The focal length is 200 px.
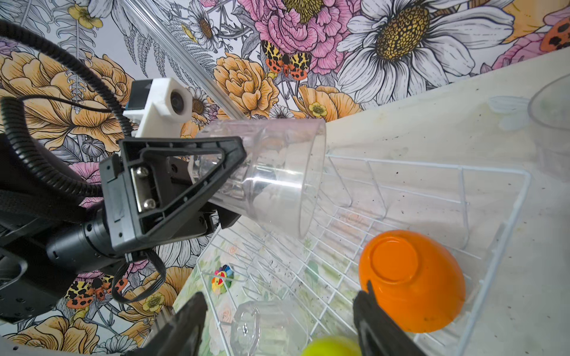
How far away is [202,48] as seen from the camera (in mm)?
691

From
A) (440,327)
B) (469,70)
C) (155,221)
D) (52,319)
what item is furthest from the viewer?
(52,319)

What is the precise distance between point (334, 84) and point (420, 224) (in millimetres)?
427

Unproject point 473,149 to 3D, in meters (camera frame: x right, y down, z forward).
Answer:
(0.312, -0.059, 0.319)

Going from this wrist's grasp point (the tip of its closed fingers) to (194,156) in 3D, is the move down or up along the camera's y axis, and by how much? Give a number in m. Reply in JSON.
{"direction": "up", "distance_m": 0.073}

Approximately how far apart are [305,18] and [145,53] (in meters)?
0.559

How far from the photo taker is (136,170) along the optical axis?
13.0 cm

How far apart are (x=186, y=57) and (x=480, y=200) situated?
2.969 ft

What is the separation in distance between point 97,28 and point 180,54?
0.224 m

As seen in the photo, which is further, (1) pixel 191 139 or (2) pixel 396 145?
(2) pixel 396 145

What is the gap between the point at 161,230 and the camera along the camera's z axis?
123mm

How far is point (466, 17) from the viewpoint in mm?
353

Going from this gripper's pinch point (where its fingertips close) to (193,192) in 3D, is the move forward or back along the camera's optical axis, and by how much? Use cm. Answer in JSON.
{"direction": "forward", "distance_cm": 3.4}

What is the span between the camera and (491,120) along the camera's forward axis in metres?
0.326

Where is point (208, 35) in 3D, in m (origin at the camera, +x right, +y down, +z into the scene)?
(-0.226, -0.462, 0.639)

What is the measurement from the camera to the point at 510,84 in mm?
340

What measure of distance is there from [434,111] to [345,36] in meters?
0.252

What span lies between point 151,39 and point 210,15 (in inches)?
10.50

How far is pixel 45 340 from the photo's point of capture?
1.745 feet

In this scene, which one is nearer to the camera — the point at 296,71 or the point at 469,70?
the point at 469,70

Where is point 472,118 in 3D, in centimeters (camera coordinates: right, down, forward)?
(33.9, -11.6, 34.8)

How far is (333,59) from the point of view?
51.5cm

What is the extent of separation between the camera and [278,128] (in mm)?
139

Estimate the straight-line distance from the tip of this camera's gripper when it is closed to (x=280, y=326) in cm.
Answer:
23.6

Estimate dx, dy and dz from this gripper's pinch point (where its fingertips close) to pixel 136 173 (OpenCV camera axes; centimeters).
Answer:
(-9.2, -6.0, 3.5)

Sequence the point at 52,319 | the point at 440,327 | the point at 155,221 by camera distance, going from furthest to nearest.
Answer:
1. the point at 52,319
2. the point at 440,327
3. the point at 155,221

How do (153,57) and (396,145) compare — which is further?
(153,57)
